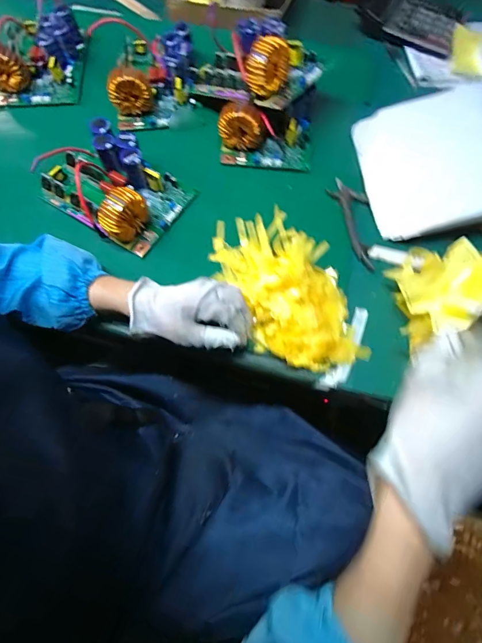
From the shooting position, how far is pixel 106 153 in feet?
1.60

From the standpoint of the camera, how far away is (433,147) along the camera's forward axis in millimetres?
544

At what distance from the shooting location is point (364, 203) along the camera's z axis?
19.89 inches

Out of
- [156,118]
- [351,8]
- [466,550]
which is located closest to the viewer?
[156,118]

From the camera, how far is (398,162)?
1.906 ft

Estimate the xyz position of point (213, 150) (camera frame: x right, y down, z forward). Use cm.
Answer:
(-4.4, -26.8, 55.0)

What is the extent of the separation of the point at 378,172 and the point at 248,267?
324 mm

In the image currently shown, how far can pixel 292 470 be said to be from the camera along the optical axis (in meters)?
0.46

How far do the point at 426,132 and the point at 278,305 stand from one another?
1.258 ft

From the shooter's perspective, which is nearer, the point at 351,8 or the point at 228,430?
the point at 228,430

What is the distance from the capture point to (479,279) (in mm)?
375

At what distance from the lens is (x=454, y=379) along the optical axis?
23.2 centimetres

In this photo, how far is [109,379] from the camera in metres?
0.50

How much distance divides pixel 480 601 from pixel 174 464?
0.72 meters

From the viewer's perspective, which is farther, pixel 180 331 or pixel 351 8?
pixel 351 8

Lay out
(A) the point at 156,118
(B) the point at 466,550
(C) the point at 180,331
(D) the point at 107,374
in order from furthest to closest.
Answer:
(B) the point at 466,550 → (A) the point at 156,118 → (D) the point at 107,374 → (C) the point at 180,331

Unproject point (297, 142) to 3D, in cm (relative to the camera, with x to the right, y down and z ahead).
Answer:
(8.8, -28.1, 54.8)

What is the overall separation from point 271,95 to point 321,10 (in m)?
0.40

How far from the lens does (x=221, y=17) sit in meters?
0.65

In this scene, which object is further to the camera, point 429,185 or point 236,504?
point 429,185

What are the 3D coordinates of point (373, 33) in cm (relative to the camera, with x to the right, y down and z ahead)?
(25.2, -54.9, 66.5)

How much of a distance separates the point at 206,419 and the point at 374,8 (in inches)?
32.12

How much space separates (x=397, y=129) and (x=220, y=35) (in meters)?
0.37
